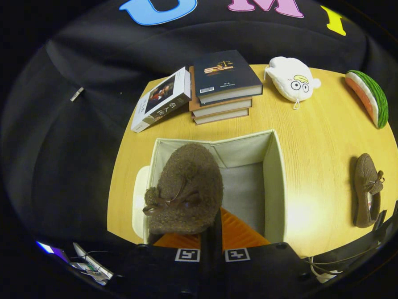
Q1. Answer this for the image: the point at <184, 217> closer to the camera than the cream box at <274, 181>?
A1. yes

Q2. Distance between the point at <293, 210> and the cream box at <274, 181> please
Answer in centimetres.
A2. The distance is about 16 centimetres.

Q3. What's the distance from my viewpoint to the point at <254, 100>, in centimetres?
A3. It's roughly 43 centimetres from the lens.

